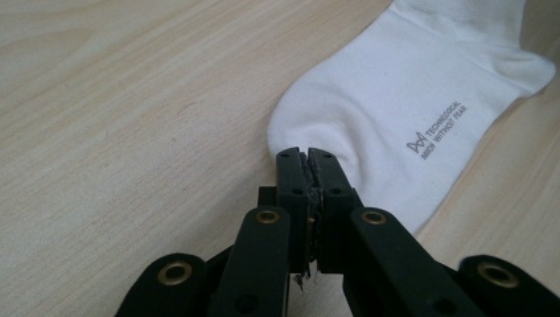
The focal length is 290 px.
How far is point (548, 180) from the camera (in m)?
0.141
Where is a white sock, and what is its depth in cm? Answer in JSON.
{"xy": [395, 106], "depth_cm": 13.8}
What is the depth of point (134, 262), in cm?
9.7
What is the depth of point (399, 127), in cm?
13.4
